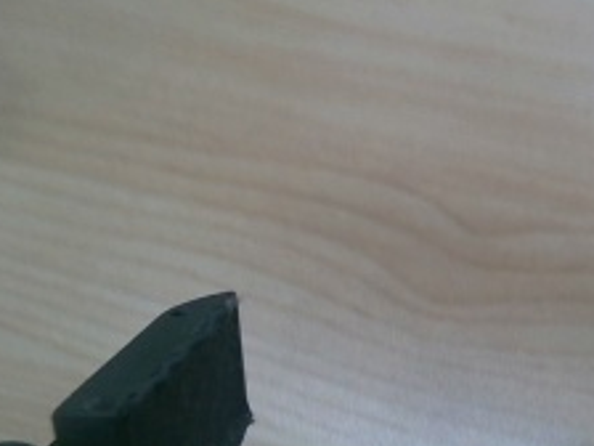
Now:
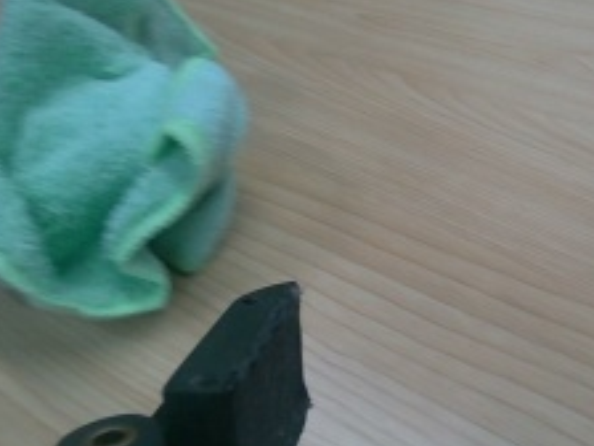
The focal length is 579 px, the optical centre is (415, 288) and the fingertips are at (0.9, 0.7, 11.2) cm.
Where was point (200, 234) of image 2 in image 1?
out of view
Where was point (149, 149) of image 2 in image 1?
out of view
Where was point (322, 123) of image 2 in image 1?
[2, 31]
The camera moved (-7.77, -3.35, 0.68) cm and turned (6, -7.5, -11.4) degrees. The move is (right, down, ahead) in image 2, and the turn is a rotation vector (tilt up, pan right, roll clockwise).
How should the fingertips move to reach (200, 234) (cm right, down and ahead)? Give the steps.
Match in image 1: out of view, so can't triangulate
Estimated depth ≈ 20.5 cm
Right of the camera = (x - centre x) × depth / focal length = (200 - 415) × 20.5 / 579 = -7.6 cm
Down from the camera = (y - centre y) × depth / focal length = (234 - 288) × 20.5 / 579 = -1.9 cm
Offset = (right, down, depth) - fingertips = (-7.6, -1.9, 20.5) - (0.9, 0.7, 11.2) = (-8.5, -2.6, 9.3) cm
Between the fingers? no
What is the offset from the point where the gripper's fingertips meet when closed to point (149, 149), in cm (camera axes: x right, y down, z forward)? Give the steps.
Match in image 1: out of view, so can't triangulate
Estimated depth ≈ 17.9 cm
Right of the camera = (x - centre x) × depth / focal length = (149 - 415) × 17.9 / 579 = -8.2 cm
Down from the camera = (y - centre y) × depth / focal length = (149 - 288) × 17.9 / 579 = -4.3 cm
Offset = (right, down, depth) - fingertips = (-8.2, -4.3, 17.9) - (0.9, 0.7, 11.2) = (-9.1, -5.0, 6.7) cm
Between the fingers? no
